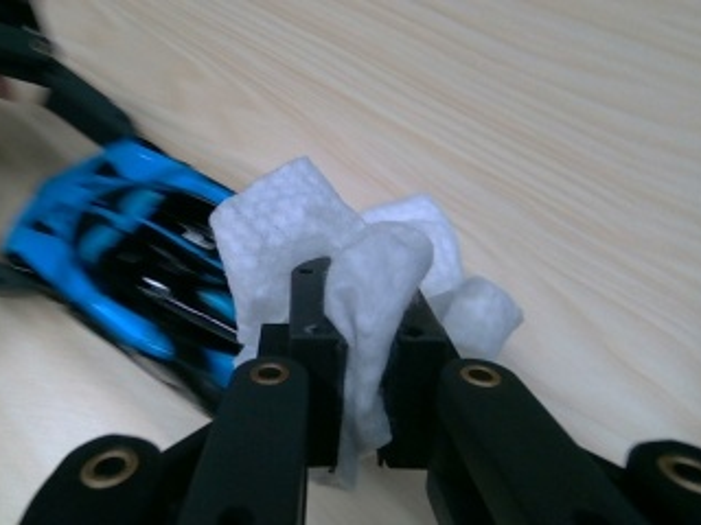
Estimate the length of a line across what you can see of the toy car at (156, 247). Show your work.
Physical size ≈ 6.3 cm
Opposite edges: (100, 334), (203, 176)
Apparent size = √((203 − 100)² + (334 − 176)²) = 189 px
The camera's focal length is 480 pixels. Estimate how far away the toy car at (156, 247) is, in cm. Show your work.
Distance from the camera = focal length × physical size / apparent size = 480 × 6.3 / 189 = 16.0 cm
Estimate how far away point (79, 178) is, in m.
0.178
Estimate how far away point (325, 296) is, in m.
0.081
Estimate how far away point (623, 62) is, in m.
0.215
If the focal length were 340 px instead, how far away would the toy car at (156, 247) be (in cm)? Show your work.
Distance from the camera = focal length × physical size / apparent size = 340 × 6.3 / 189 = 11.3 cm
